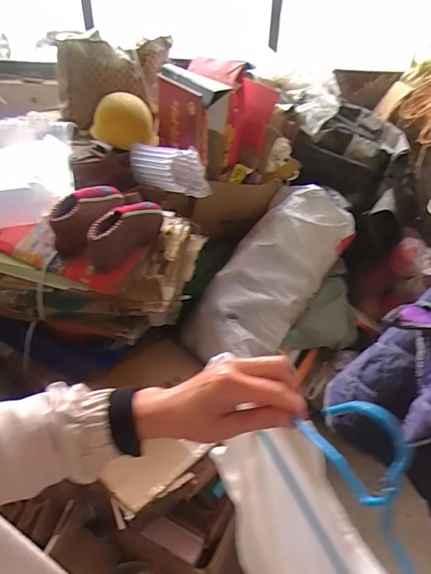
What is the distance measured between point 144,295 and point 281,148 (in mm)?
723

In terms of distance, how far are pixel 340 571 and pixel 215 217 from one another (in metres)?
1.226

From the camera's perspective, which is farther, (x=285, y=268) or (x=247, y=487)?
(x=285, y=268)

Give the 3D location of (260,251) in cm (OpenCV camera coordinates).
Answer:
(14.5, -11.7, 138.1)

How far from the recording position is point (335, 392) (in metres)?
1.042

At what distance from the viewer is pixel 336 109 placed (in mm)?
1708

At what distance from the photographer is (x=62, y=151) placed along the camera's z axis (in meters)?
1.341

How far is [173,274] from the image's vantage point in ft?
4.069

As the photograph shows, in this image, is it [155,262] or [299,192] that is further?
[299,192]

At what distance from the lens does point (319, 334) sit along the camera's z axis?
1.556 meters

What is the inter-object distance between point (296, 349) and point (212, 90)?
915 mm

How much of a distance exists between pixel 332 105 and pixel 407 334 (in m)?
1.186

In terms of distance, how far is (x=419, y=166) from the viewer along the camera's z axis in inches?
67.20

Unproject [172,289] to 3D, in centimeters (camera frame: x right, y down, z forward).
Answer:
(-12.1, 0.6, 120.3)

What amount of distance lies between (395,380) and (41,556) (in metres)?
0.748

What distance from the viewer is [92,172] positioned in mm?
1410

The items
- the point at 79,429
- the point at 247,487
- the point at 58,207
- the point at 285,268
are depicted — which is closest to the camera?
the point at 79,429

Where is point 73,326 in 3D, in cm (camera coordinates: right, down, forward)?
(-42.8, 12.0, 127.9)

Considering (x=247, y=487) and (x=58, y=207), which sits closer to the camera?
(x=247, y=487)

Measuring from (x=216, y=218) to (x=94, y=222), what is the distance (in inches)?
21.25

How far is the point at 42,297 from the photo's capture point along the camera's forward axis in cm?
122.2

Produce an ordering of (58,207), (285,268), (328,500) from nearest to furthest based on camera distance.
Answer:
1. (328,500)
2. (58,207)
3. (285,268)

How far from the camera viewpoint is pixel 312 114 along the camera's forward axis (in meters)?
1.666
